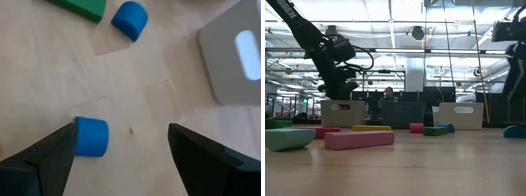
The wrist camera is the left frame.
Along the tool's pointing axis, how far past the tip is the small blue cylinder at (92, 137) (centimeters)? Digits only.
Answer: 4.0
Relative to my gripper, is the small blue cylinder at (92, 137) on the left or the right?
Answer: left
